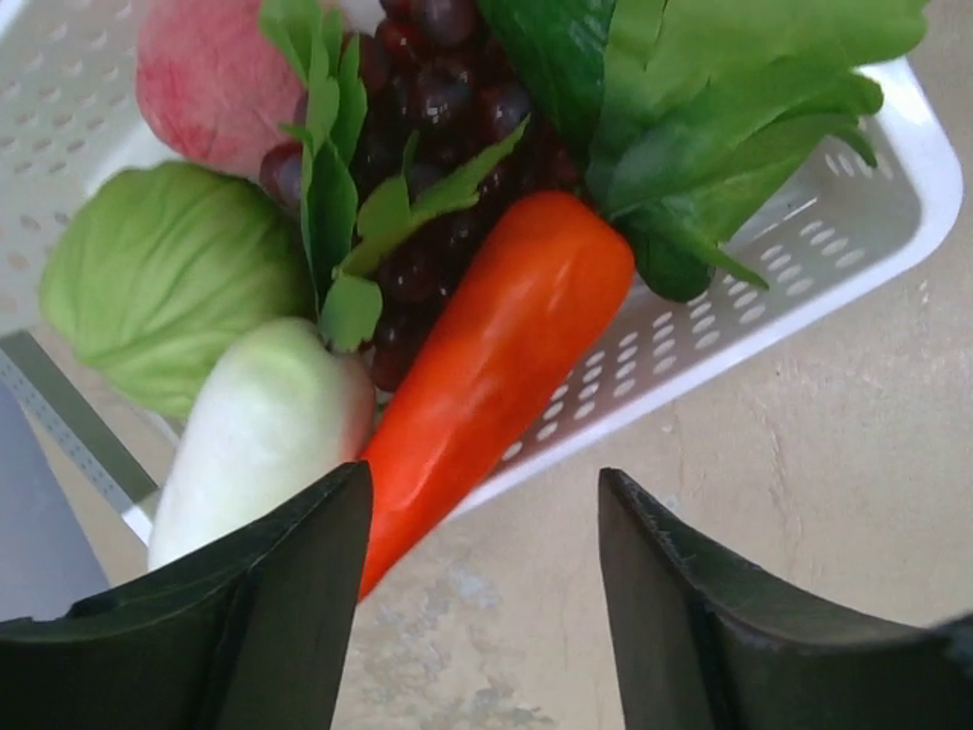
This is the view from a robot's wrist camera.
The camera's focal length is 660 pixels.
How far is the carrot near (546, 285) in front of your fingers, counting only the gripper's forward direction? Roughly is fine. Spell it out. six centimetres
Gripper pointing at the carrot near (546, 285) with under 4 centimetres of offset from its axis? Return a boolean. true
